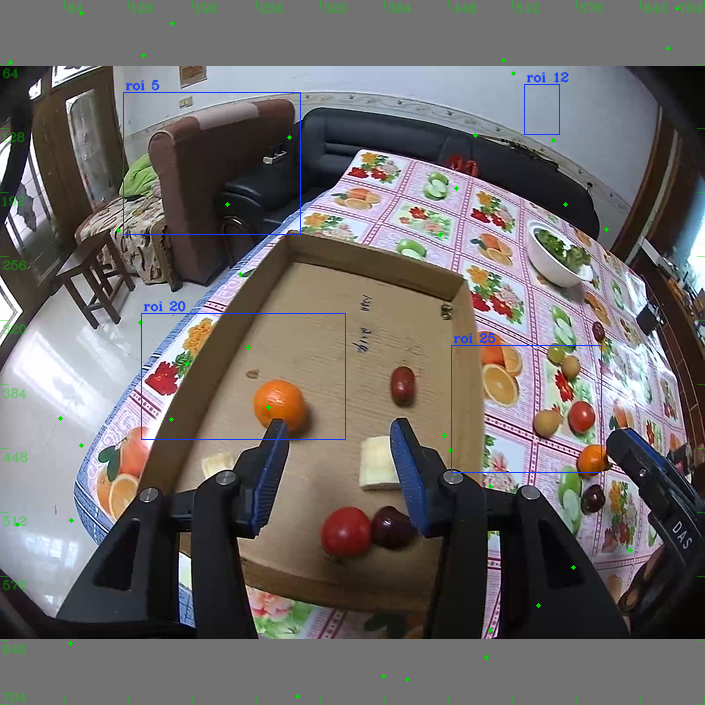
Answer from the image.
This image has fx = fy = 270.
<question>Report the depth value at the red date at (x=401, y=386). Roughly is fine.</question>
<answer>~203 millimetres</answer>
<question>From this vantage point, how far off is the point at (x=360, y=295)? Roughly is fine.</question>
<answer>~278 millimetres</answer>
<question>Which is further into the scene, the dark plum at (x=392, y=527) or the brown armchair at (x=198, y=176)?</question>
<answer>the brown armchair</answer>
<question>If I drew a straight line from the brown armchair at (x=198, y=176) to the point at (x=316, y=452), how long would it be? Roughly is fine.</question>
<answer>~1300 millimetres</answer>
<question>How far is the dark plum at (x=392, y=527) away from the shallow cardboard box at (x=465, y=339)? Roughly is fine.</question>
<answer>~173 millimetres</answer>
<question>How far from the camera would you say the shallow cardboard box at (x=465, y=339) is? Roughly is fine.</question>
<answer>~239 millimetres</answer>
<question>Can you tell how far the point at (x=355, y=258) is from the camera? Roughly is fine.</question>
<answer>~284 millimetres</answer>
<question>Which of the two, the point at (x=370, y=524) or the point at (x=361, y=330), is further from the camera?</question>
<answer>the point at (x=361, y=330)</answer>
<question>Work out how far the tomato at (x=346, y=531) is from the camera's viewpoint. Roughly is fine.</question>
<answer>~129 millimetres</answer>
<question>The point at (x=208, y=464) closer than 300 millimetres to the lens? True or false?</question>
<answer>true</answer>
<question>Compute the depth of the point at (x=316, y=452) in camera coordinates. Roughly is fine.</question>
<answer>~182 millimetres</answer>
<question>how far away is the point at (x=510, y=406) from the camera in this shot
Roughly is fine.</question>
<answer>~226 millimetres</answer>
